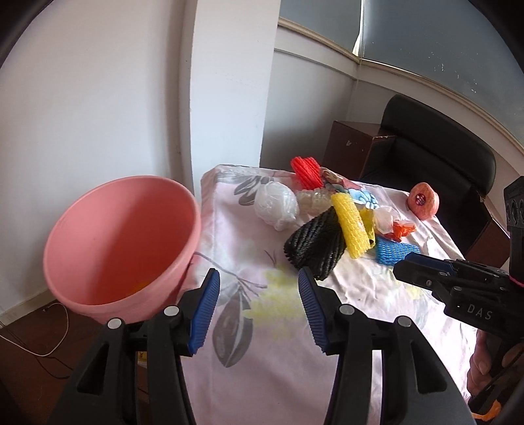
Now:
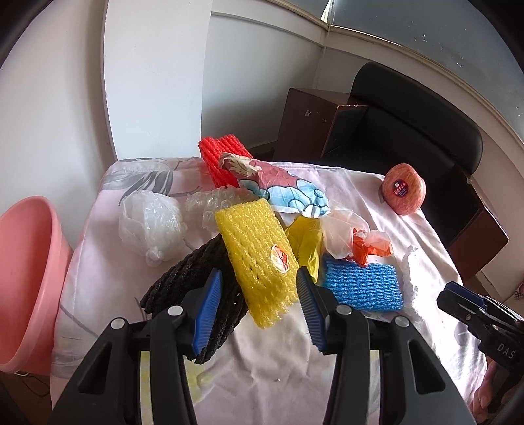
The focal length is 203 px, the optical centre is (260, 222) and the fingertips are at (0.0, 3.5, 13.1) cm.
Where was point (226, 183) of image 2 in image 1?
[317, 187]
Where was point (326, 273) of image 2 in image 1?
[378, 243]
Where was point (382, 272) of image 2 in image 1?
[410, 248]
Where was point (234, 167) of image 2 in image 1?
[329, 176]
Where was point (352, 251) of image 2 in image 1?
[393, 229]
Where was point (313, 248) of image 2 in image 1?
[371, 226]
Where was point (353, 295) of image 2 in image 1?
[395, 256]
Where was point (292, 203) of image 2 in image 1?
[360, 198]
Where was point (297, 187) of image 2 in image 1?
[361, 191]
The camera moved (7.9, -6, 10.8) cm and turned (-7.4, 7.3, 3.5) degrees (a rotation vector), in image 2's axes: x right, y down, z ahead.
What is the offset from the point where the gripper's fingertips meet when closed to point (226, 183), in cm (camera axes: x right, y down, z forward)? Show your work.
Same point in image 1: (317, 187)
Lens distortion: small
Corrected for the turn = (317, 187) rotated by (7.4, -7.3, -3.5) degrees = (288, 158)
Disparity in x = 288 - 226 = 62 px
Pixels from centre = 288 - 260 = 28 px
Depth = (focal length * move right - pixels from centre * move ahead) / disparity = (203 * 7.9 - 28 * 10.8) / 62 = (1603.7 - 302.4) / 62 = 1301.3 / 62 = 21.0 cm
Right of the camera: about -3.7 cm
Down from the camera: about -4.1 cm
From the fingertips = (right, down, depth) - fingertips = (-3.7, -4.1, 21.0) - (0.0, 3.5, 13.1) = (-3.7, -7.6, 7.9) cm
Is that point where the fingertips would close? no
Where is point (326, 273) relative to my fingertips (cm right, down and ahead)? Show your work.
Same point in image 1: (378, 243)
Lens distortion: noticeable, but triangulation still works here
Corrected for the turn = (378, 243) rotated by (7.4, -7.3, -3.5) degrees = (346, 210)
Disparity in y = 210 - 273 = -63 px
Pixels from centre = 210 - 222 = -12 px
Depth = (focal length * move down - pixels from centre * move ahead) / disparity = (203 * (-6) - (-12) * 10.8) / (-63) = (-1218 - (-129.6)) / (-63) = -1088.4 / (-63) = 17.3 cm
Right of the camera: about 6.0 cm
Down from the camera: about 4.7 cm
From the fingertips = (right, down, depth) - fingertips = (6.0, 4.7, 17.3) - (0.0, 3.5, 13.1) = (6.0, 1.2, 4.2) cm
Is that point where the fingertips would close? no
